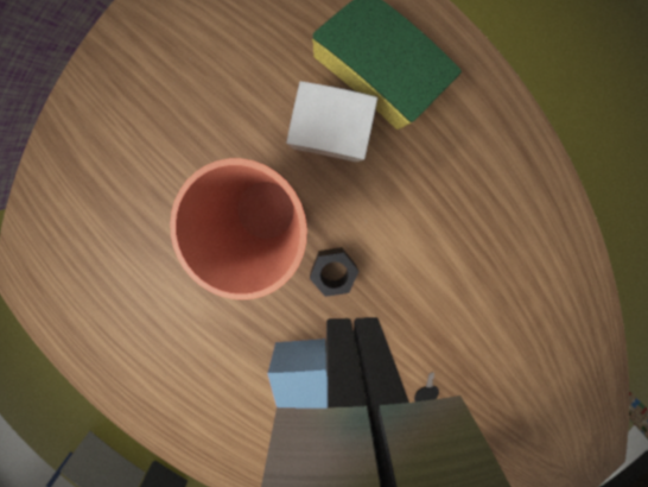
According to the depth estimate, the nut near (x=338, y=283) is 22.3cm from the camera.
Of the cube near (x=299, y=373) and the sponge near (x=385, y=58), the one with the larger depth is the cube.
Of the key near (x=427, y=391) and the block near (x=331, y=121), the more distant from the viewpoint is the key.
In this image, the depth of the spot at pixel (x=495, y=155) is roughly 20.7cm.
